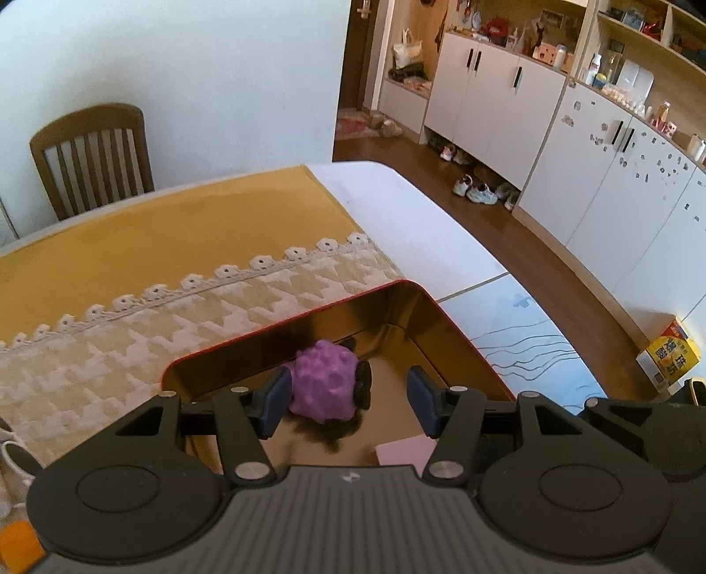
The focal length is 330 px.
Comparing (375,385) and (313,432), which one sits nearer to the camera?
(313,432)

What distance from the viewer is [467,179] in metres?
1.89

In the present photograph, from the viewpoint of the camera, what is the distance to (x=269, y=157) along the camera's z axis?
1.10 metres

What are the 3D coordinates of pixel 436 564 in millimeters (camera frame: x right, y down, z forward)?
(13, 40, 36)

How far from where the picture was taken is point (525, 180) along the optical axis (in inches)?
66.13

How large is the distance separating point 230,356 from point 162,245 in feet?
0.63

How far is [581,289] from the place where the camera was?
1.50 metres

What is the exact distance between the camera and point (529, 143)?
5.078 ft

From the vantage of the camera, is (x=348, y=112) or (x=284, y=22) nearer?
(x=284, y=22)

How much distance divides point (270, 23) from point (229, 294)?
94.7 centimetres

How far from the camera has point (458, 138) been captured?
201.6cm

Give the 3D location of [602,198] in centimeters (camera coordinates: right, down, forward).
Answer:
(129.6, -49.0, 127.5)

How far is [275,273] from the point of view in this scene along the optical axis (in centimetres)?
29.9

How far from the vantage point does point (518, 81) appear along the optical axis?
142.6cm

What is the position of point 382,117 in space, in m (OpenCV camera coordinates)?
(0.273, -1.471, 2.465)

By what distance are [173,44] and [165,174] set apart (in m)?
0.44

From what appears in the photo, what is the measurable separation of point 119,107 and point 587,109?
1927mm

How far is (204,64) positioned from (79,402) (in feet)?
3.18

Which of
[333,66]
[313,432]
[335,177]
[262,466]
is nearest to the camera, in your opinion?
[262,466]

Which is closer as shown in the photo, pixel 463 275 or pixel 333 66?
pixel 463 275

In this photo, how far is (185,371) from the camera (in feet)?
0.56

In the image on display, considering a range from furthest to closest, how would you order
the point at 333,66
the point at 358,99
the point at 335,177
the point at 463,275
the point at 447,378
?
1. the point at 358,99
2. the point at 333,66
3. the point at 335,177
4. the point at 463,275
5. the point at 447,378

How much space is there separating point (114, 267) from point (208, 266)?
10.8 cm
